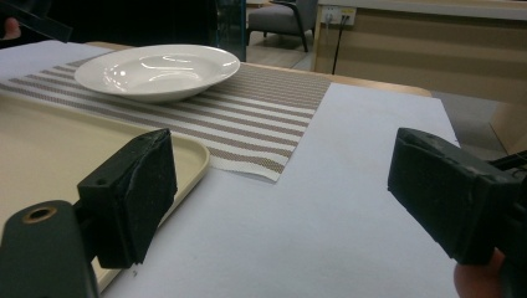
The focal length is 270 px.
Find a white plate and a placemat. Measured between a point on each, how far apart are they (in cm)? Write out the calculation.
White plate: pixel (155, 73), depth ≈ 42.0 cm
Placemat: pixel (247, 117), depth ≈ 32.4 cm
Gap across the image ≈ 16.9 cm
Depth gap = 42.0 − 32.4 = 9.6 cm
Distance = √(gap across the image² + depth gap²) = √(16.9² + 9.6²) = 19.4 cm
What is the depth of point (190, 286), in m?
0.153
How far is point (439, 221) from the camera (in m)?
0.081
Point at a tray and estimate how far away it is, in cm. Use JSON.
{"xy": [59, 140], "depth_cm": 26.7}
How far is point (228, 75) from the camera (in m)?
0.340
